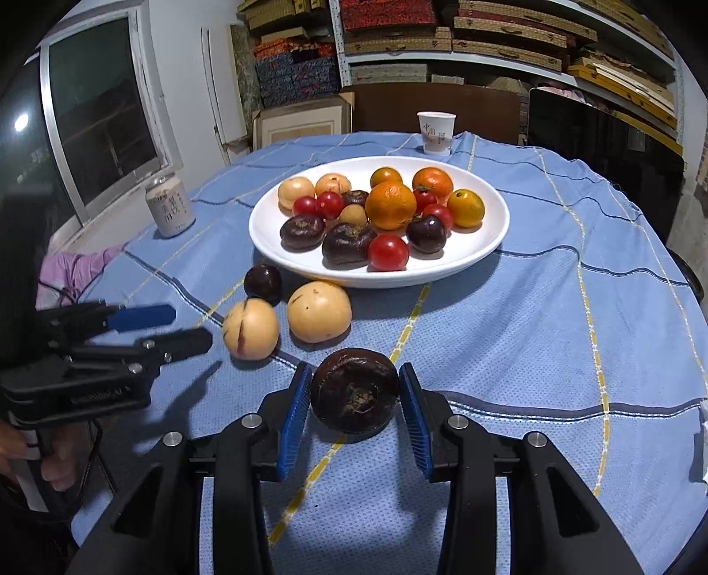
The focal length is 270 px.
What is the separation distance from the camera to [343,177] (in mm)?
292

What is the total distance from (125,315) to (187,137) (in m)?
1.446

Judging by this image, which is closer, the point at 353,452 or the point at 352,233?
the point at 353,452

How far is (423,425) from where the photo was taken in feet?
0.258

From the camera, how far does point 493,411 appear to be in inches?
5.13

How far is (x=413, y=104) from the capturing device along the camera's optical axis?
1034 millimetres

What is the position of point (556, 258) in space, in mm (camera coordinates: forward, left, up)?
(197, -183, 40)

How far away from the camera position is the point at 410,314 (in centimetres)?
19.0

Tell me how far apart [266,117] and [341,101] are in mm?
484

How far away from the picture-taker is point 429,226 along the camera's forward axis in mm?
204

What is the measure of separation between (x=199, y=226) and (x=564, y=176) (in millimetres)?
656

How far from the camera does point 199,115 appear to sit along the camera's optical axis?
1035 millimetres

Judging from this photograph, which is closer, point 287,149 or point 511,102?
point 287,149

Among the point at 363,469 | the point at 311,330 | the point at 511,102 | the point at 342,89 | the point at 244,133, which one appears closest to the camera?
the point at 363,469

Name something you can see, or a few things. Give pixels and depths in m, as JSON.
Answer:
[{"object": "dark purple fruit", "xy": [355, 389], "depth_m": 0.114}, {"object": "blue checked tablecloth", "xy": [531, 319], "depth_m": 0.168}]

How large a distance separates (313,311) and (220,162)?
1.584m

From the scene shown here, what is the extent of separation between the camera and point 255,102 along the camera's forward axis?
51.19 inches

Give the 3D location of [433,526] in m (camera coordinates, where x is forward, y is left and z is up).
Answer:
(0.091, -0.036, -0.105)
